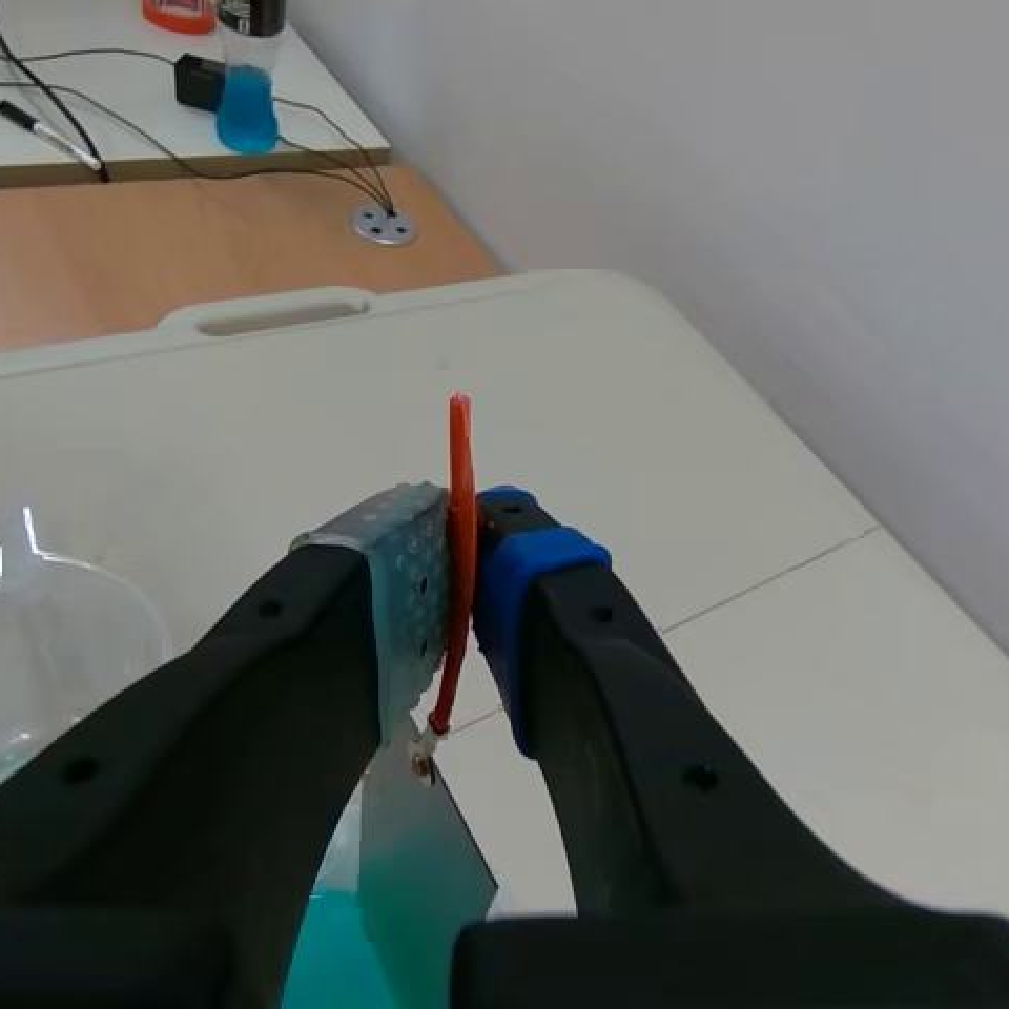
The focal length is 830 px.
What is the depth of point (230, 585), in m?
0.36
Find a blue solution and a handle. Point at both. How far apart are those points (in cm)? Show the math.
Blue solution: at (244, 120), depth ≈ 93.2 cm
Handle: at (263, 314), depth ≈ 48.4 cm
Gap in the image plane ≈ 36.7 cm
Depth gap = 93.2 − 48.4 = 44.8 cm
Distance = √(gap in the image plane² + depth gap²) = √(36.7² + 44.8²) = 57.9 cm
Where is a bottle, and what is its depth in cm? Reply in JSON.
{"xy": [249, 32], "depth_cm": 84.9}
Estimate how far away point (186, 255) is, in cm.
81.7
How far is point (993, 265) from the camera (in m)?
0.53
